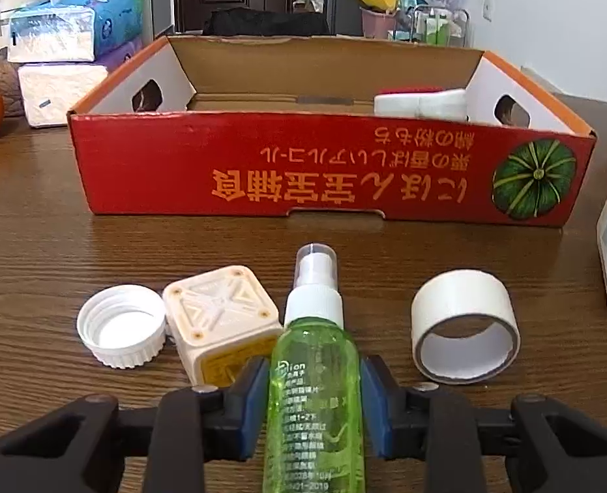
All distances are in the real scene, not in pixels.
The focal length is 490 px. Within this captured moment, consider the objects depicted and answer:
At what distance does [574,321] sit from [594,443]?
177mm

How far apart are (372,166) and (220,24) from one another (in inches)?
62.63

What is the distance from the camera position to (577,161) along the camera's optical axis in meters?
0.27

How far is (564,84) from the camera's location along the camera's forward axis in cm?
115.3

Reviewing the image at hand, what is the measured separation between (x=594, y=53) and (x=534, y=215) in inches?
39.96

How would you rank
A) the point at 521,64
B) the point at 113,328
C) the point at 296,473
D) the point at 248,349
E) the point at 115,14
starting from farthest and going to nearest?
the point at 521,64 → the point at 115,14 → the point at 113,328 → the point at 248,349 → the point at 296,473

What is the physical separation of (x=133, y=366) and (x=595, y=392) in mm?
209

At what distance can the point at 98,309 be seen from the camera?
21.2cm

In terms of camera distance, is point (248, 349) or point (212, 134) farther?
point (212, 134)

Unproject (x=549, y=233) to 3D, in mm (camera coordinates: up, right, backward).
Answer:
(9, 164, -296)

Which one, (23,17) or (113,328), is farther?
(23,17)

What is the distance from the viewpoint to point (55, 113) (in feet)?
1.38

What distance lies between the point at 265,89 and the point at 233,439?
0.42 metres

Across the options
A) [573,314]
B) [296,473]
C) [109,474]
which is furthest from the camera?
[573,314]

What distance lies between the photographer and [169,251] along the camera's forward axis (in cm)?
27.0

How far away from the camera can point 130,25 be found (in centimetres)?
45.4

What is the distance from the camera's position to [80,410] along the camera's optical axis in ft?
0.28

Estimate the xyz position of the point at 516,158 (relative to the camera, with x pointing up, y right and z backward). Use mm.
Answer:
(53, 127, -269)

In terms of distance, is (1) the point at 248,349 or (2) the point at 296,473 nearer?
(2) the point at 296,473

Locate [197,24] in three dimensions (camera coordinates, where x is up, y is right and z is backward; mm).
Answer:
(2140, -1029, -4299)

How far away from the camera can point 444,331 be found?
0.722ft

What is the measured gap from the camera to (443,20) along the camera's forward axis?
1.74 metres

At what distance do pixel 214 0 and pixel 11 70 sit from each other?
4338 mm
